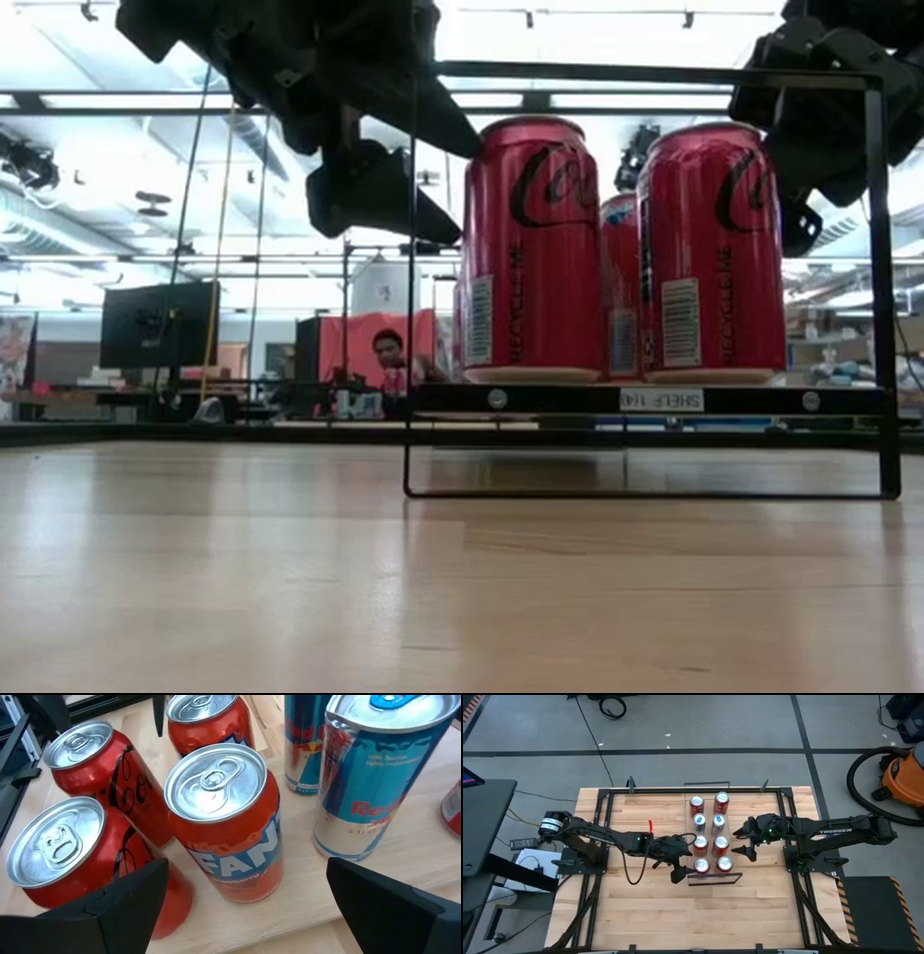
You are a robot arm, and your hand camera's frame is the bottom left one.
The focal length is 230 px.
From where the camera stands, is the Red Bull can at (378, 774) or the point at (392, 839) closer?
The Red Bull can at (378, 774) is in front.
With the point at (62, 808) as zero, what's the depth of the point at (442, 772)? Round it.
Around 10 centimeters deeper.
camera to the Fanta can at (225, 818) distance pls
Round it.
Approximately 11 centimeters.
